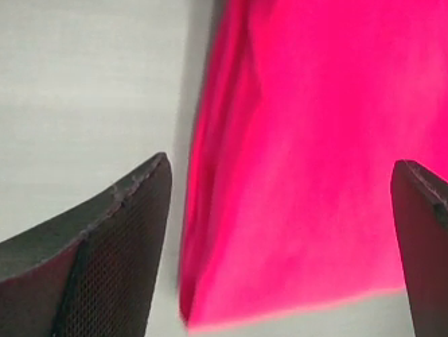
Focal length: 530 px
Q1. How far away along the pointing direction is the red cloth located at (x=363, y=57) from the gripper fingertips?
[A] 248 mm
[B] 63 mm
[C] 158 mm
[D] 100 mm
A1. D

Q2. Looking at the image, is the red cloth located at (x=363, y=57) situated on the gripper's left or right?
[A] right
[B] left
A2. A

